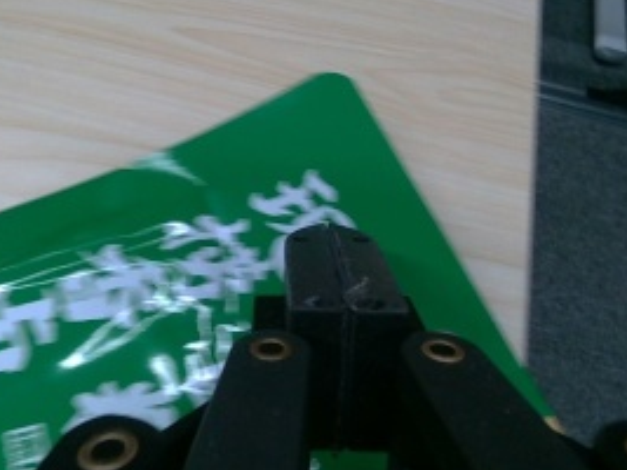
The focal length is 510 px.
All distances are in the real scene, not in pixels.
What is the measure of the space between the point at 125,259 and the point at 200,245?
0.75 inches

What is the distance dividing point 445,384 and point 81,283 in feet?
0.30

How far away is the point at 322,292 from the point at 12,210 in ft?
0.33

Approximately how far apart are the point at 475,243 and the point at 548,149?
43.08 inches

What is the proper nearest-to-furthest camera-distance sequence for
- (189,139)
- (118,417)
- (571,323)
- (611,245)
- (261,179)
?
1. (118,417)
2. (261,179)
3. (189,139)
4. (571,323)
5. (611,245)

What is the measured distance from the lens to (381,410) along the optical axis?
7.8cm

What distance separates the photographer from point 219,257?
5.04 inches

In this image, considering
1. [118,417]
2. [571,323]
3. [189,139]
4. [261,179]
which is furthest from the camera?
[571,323]

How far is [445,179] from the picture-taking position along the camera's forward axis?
0.545ft

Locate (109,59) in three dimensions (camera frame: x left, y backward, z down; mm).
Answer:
(73, -175, -62)

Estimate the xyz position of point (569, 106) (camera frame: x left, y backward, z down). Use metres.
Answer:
(-0.580, -1.201, -0.292)

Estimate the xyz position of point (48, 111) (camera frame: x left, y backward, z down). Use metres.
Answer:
(0.088, -0.161, -0.041)

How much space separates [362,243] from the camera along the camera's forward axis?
3.86 inches

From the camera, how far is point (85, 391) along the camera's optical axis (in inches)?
4.31

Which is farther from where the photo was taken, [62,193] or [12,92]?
[12,92]

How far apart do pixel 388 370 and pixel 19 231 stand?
104mm

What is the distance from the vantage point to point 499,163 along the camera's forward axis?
0.17 m

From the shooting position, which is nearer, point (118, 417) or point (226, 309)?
point (118, 417)

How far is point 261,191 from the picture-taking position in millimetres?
139

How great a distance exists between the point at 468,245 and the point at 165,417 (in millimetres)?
98

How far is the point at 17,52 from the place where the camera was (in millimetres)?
172

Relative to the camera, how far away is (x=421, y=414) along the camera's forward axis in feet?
0.21

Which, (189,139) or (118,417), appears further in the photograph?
(189,139)
